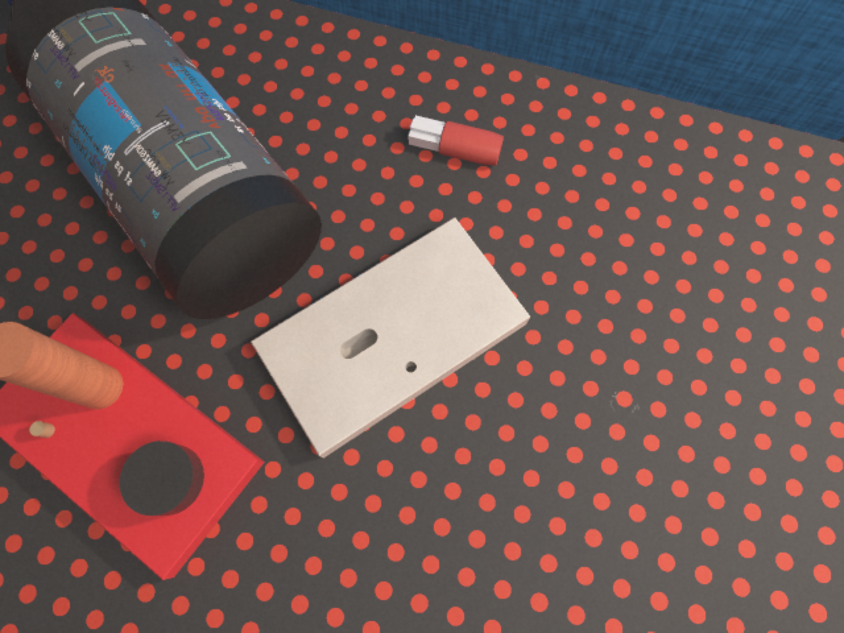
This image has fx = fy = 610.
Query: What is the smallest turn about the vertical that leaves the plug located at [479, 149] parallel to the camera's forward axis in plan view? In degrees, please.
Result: 73 deg
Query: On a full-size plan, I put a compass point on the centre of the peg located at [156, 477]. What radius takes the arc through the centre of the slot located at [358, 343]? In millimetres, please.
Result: 89 mm
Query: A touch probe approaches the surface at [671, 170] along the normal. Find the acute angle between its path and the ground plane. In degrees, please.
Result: 90 deg
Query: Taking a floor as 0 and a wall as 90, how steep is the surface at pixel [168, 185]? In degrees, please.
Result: 14 deg
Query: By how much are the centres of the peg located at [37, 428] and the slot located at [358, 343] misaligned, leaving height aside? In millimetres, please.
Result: 126 mm
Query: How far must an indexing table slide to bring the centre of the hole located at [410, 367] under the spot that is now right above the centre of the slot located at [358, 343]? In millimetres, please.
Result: 24 mm
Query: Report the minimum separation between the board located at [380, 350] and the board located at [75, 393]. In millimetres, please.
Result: 21 mm
